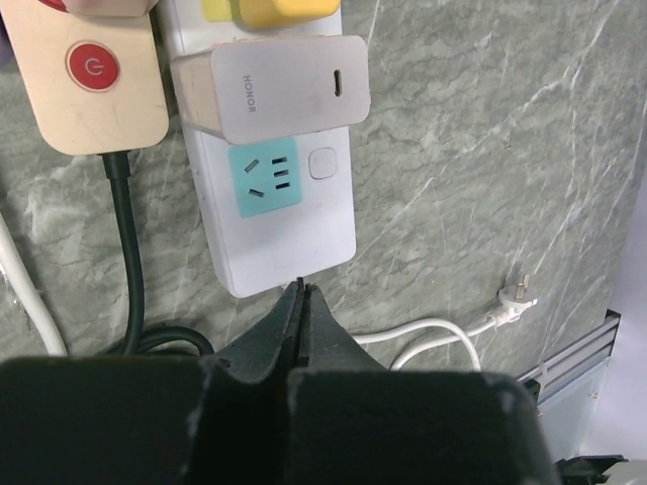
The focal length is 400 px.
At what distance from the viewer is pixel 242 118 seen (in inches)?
4.71

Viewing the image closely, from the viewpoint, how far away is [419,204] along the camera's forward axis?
289 millimetres

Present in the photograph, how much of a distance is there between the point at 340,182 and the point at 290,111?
8.8 cm

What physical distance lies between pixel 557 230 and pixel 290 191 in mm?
327

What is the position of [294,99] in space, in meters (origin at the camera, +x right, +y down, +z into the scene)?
(-0.009, -0.046, 0.126)

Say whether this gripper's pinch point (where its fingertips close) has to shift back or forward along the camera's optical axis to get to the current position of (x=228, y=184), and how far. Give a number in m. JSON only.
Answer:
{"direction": "forward", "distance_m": 0.032}

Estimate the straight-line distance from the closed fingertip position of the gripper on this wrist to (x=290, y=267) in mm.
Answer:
64

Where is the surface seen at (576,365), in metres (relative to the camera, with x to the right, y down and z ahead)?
(0.351, 0.166, 0.540)

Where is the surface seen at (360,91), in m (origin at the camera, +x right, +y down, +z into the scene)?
(0.013, -0.054, 0.138)

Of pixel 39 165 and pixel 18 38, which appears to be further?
pixel 39 165

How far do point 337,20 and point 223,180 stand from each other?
0.298 feet

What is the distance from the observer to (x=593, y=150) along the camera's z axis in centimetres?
38.7

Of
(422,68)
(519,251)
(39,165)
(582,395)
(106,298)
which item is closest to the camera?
(39,165)

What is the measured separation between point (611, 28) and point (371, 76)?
0.26m

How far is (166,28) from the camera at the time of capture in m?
0.15

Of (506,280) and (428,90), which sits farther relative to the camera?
(506,280)

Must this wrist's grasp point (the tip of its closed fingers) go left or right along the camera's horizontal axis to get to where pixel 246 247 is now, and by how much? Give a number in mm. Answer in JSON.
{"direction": "left", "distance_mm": 31}

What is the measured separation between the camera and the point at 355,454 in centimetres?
2.9

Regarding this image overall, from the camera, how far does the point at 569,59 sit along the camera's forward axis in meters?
0.32

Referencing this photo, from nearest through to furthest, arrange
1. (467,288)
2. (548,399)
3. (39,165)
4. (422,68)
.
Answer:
(39,165)
(422,68)
(467,288)
(548,399)

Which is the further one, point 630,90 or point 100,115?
point 630,90

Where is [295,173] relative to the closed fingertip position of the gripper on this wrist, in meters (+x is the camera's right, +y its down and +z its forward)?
(-0.007, -0.053, 0.047)

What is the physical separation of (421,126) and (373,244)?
86mm

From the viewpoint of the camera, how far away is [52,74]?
13.8 cm

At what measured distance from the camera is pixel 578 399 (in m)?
0.58

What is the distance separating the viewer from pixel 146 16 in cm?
14.6

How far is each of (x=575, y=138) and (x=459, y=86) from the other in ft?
0.56
